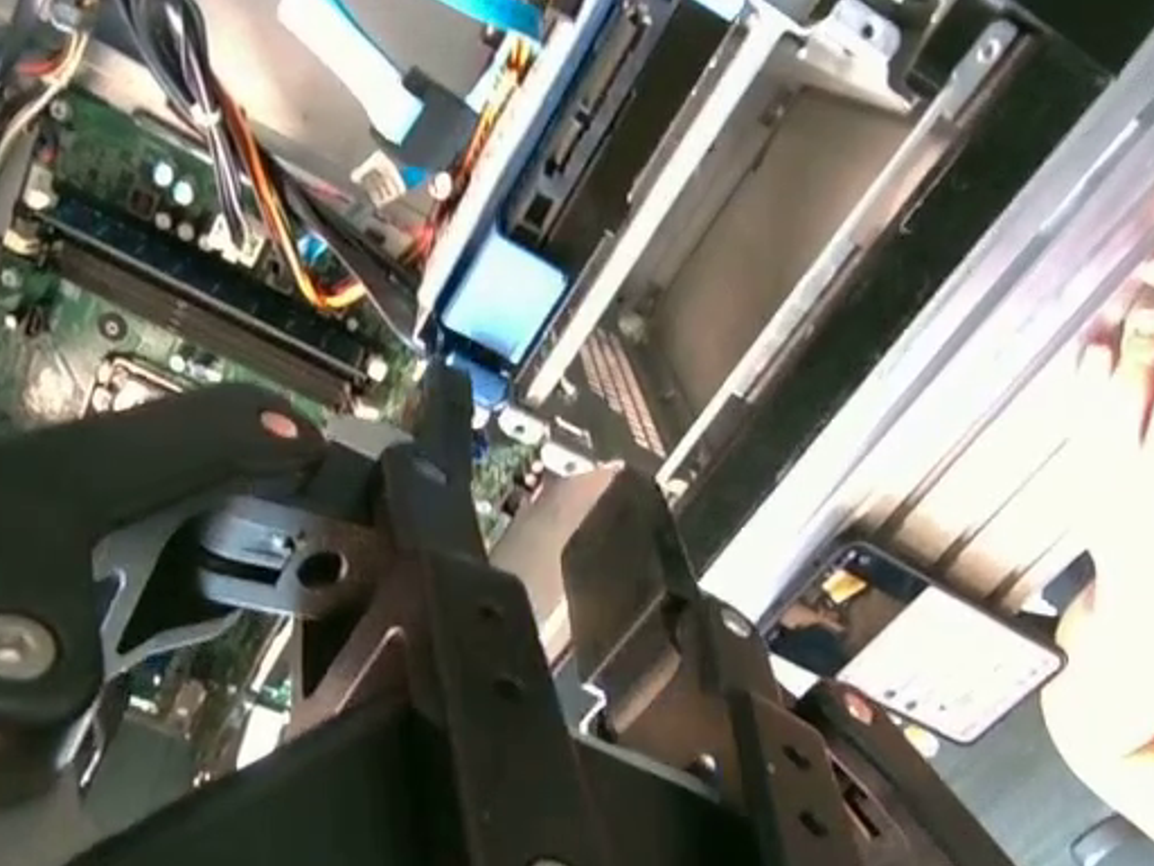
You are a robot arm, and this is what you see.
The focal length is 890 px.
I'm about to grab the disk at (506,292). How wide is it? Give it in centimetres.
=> Approx. 2.5 centimetres.
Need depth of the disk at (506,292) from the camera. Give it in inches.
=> Approx. 8.9 inches.
